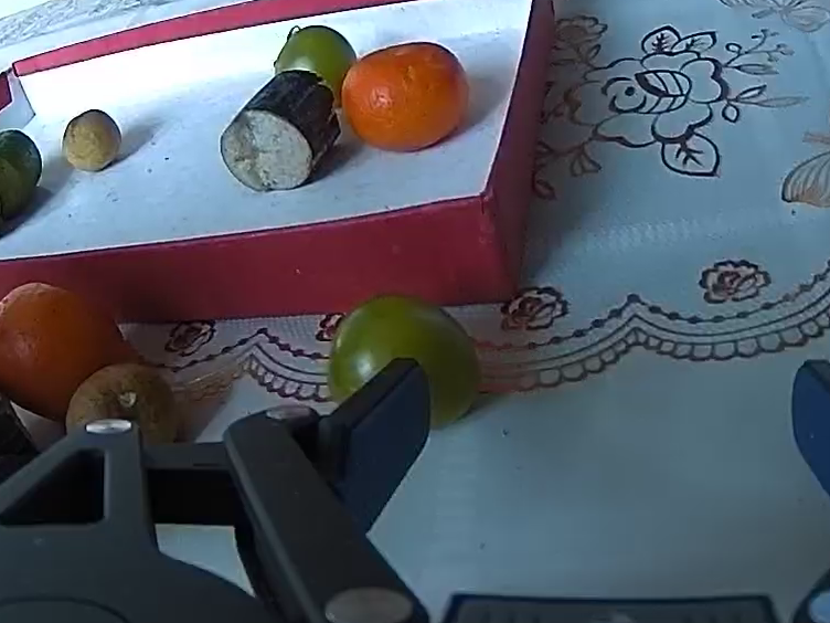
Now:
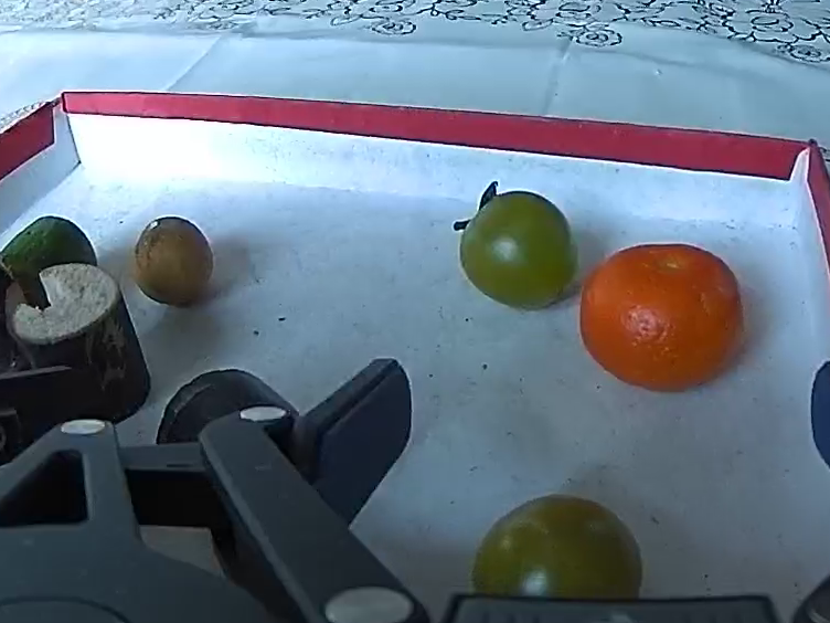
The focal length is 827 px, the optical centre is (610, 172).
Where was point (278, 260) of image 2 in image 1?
[169, 127]
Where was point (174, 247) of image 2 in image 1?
[90, 126]
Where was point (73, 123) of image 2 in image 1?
[23, 82]
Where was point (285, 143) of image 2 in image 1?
[171, 52]
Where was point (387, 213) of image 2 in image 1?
[245, 81]
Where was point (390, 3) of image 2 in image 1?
out of view
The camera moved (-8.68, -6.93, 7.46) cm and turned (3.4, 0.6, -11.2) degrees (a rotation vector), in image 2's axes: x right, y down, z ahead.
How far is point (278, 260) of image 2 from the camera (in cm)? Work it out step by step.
Match in image 1: (169, 127)
Lens distortion: too large to triangulate
Estimated depth ~ 26.3 cm
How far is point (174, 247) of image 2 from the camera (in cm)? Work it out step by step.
Match in image 1: (90, 126)
Lens distortion: too large to triangulate
Estimated depth ~ 23.2 cm
